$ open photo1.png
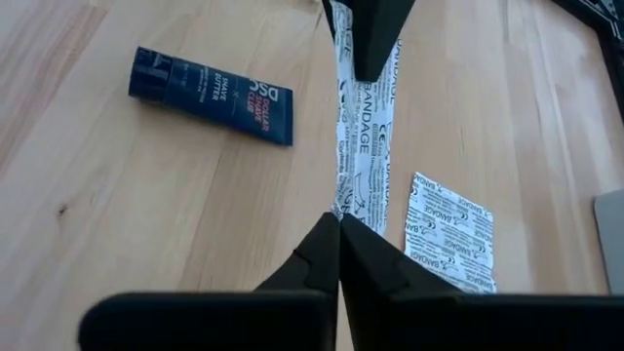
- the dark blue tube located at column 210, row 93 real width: 32 mm
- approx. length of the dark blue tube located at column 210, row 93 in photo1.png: 102 mm
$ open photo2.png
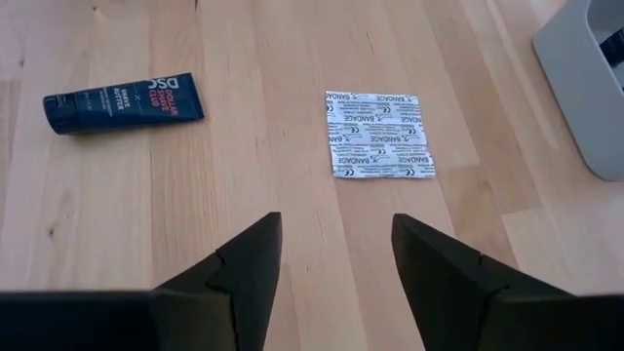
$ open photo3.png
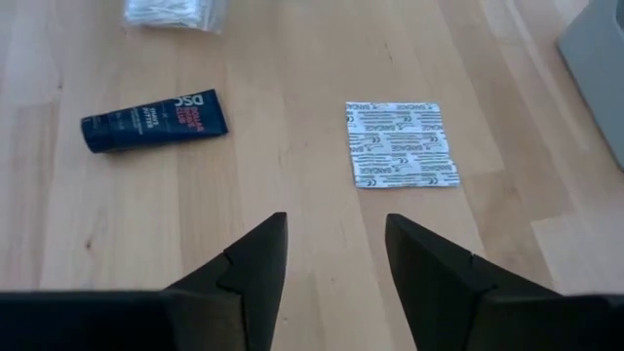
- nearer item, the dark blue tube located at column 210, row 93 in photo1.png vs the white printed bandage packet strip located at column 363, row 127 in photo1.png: the white printed bandage packet strip
